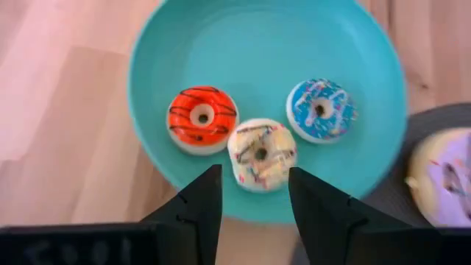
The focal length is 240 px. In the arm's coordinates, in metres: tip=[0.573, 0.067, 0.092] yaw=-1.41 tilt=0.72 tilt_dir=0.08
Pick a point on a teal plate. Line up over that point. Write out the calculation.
Teal plate: pixel (184, 51)
Going straight down, the gripper lands at: (248, 191)
Error right in the picture ≈ -0.051 m
Error up in the picture ≈ 0.115 m
Picture right, in the arm's axes = (cos(yaw), sin(yaw)) = (cos(-1.41), sin(-1.41)) = (0.160, -0.987)
Picture up, in the arm's axes = (-sin(yaw), cos(yaw)) = (0.987, 0.160)
Move = error right × picture right + error up × picture up = -0.051 × (0.160, -0.987) + 0.115 × (0.987, 0.160) = (0.105, 0.069) m
New position = tip + move = (0.573, 0.067) + (0.105, 0.069) = (0.678, 0.136) m
Distance to move = √(0.105² + 0.069²) = 0.126 m
Lined up already (within 0.02 m)? 0.126 ≥ 0.02, so no
